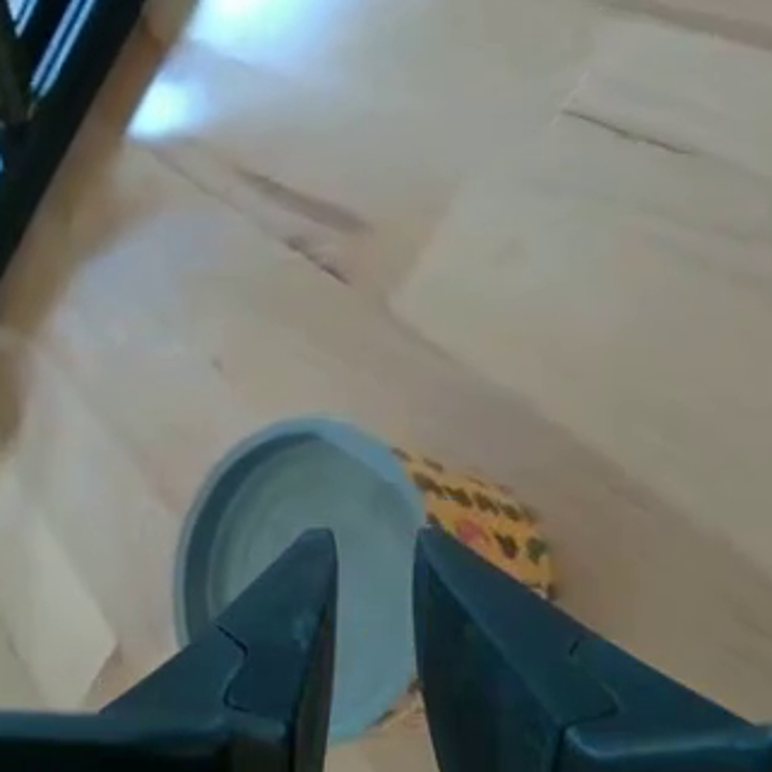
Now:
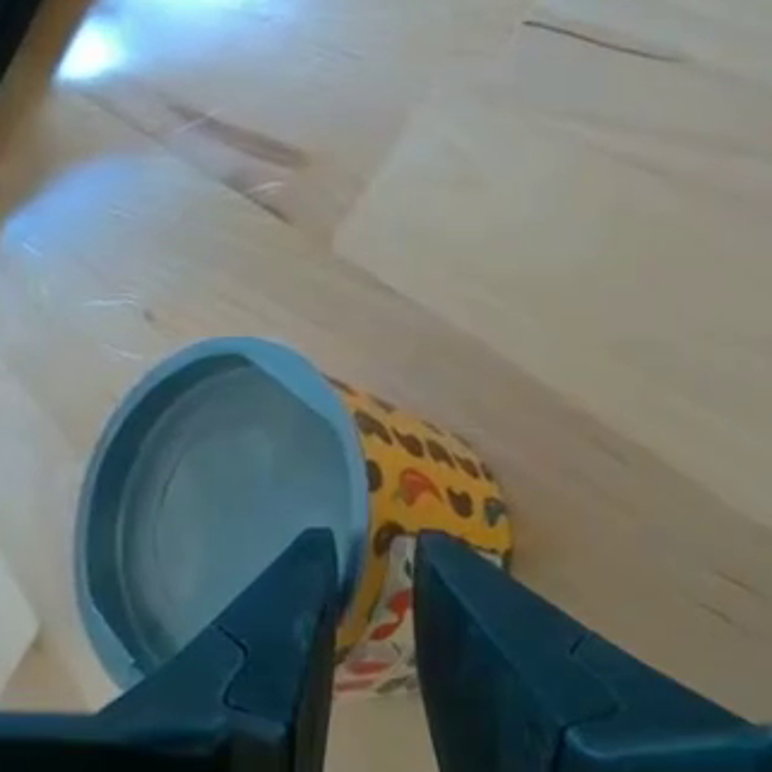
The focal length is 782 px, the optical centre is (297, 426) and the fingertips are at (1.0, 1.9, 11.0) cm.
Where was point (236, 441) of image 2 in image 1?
[312, 499]
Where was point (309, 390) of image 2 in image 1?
[375, 460]
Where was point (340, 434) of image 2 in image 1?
[405, 496]
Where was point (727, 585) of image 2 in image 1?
[743, 624]
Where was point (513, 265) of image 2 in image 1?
[551, 332]
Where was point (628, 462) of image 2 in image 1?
[654, 510]
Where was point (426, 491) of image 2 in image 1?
[477, 537]
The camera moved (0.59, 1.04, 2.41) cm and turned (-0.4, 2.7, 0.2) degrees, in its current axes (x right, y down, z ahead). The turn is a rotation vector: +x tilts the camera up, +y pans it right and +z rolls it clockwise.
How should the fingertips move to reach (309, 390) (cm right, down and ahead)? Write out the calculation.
Match in image 1: (375, 460)
Lens distortion: small
Corrected for the turn = (375, 460) rotated by (0.4, -2.7, -0.2) degrees = (338, 454)
Parallax in y = 454 - 390 = 64 px
Pixels from centre = 454 - 426 = 28 px
Depth = (focal length * move down - pixels from centre * move ahead) / parallax = (782 * 1.04 - 28 * 2.41) / 64 = (813.28 - 67.48) / 64 = 745.8 / 64 = 11.7 cm
Right of the camera = (x - centre x) * depth / focal length = (309 - 297) * 11.7 / 782 = 0.2 cm
Down from the camera = (y - centre y) * depth / focal length = (390 - 426) * 11.7 / 782 = -0.5 cm
Offset = (right, down, depth) - fingertips = (0.2, -0.5, 11.7) - (1.0, 1.9, 11.0) = (-0.8, -2.4, 0.7) cm
Between the fingers? no
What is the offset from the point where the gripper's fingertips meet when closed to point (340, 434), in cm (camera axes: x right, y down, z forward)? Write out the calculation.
Match in image 1: (405, 496)
Lens distortion: small
Corrected for the turn = (405, 496) rotated by (0.4, -2.7, -0.2) degrees = (368, 490)
Parallax in y = 490 - 434 = 56 px
Pixels from centre = 490 - 426 = 64 px
Depth = (focal length * move down - pixels from centre * move ahead) / parallax = (782 * 1.04 - 64 * 2.41) / 56 = (813.28 - 154.24) / 56 = 659.04 / 56 = 11.8 cm
Right of the camera = (x - centre x) * depth / focal length = (340 - 297) * 11.8 / 782 = 0.6 cm
Down from the camera = (y - centre y) * depth / focal length = (434 - 426) * 11.8 / 782 = 0.1 cm
Offset = (right, down, depth) - fingertips = (0.6, 0.1, 11.8) - (1.0, 1.9, 11.0) = (-0.4, -1.8, 0.8) cm
Between the fingers? maybe
